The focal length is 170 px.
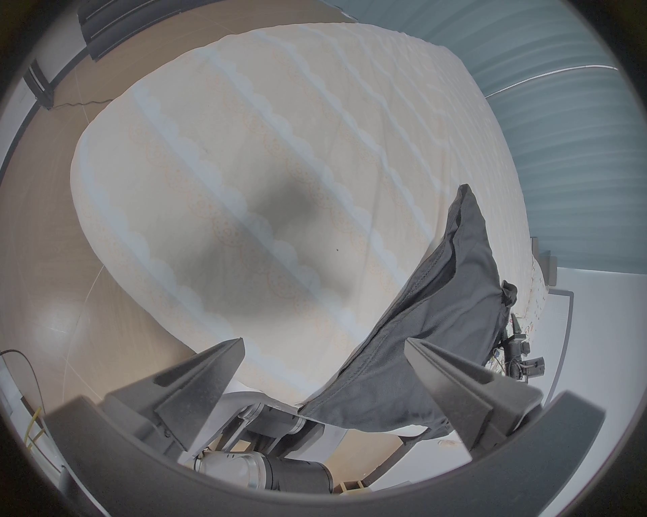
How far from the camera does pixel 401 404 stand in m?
0.20

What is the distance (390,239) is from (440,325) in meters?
0.16

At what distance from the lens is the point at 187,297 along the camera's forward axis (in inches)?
4.22

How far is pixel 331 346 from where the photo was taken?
155mm

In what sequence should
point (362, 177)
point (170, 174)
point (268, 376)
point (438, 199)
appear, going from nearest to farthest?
point (170, 174), point (268, 376), point (362, 177), point (438, 199)

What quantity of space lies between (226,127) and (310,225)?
10.8cm

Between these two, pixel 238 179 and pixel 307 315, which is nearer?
pixel 238 179

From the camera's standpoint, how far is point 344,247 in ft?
0.51

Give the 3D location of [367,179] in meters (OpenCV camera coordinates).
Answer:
(0.045, -0.079, 0.164)

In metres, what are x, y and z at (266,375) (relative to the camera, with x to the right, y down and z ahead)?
(-0.050, 0.105, 0.135)

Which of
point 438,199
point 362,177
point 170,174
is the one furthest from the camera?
point 438,199

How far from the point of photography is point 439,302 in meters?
0.21

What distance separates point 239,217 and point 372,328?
16.2cm

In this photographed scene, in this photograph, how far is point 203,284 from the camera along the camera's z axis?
111mm

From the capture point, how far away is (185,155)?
9.9cm

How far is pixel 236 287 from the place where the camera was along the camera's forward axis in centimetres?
12.1

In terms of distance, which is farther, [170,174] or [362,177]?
[362,177]

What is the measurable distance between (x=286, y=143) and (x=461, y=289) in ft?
1.03

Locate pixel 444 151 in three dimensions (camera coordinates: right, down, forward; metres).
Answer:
(0.199, -0.174, 0.221)

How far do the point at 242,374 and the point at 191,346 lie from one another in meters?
0.05

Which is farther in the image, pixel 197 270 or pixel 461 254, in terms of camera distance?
pixel 461 254

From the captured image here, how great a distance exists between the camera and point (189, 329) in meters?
0.11

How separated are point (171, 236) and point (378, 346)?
21.0 centimetres
